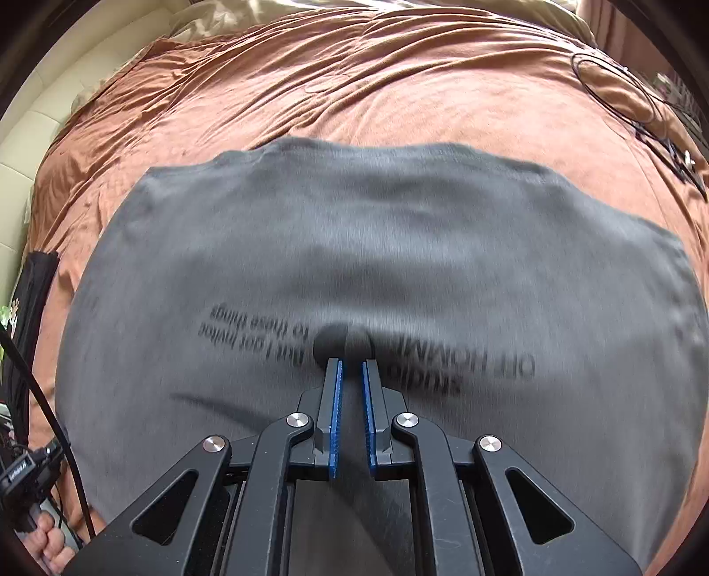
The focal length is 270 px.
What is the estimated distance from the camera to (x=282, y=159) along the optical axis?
196 mm

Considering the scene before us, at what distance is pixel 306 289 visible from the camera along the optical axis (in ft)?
0.464

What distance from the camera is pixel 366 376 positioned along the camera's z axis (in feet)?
0.352

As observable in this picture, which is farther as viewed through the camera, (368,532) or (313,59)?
(313,59)

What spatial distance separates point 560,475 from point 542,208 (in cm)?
14.5

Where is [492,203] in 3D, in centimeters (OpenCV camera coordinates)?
(8.2, -5.7, 14.4)

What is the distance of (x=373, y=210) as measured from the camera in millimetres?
159

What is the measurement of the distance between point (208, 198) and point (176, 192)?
0.192 ft

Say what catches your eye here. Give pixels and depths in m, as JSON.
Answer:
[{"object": "bed", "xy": [399, 89], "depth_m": 0.237}, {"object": "grey shirt", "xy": [399, 248], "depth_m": 0.139}]

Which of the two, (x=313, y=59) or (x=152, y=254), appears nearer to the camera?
(x=152, y=254)

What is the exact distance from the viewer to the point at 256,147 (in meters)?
0.238

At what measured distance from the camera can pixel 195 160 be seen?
261 mm

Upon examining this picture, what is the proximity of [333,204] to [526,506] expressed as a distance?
17.3cm

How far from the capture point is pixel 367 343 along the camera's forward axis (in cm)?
12.1

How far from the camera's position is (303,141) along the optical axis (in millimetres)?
202

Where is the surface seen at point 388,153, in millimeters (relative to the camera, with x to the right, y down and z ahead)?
(26, -102, 178)

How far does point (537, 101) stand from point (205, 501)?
38.7 centimetres
